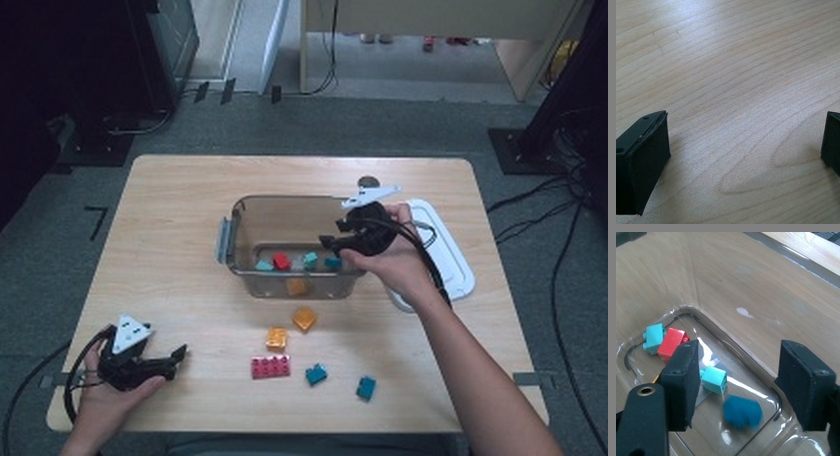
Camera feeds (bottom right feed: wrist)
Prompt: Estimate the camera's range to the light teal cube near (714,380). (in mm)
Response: approximately 182 mm

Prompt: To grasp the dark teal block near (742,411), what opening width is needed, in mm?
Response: approximately 39 mm

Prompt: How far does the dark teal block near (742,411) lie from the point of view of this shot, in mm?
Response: approximately 197 mm

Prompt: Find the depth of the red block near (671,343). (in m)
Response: approximately 0.207 m

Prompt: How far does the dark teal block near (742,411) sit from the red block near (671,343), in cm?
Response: approximately 9.8 cm

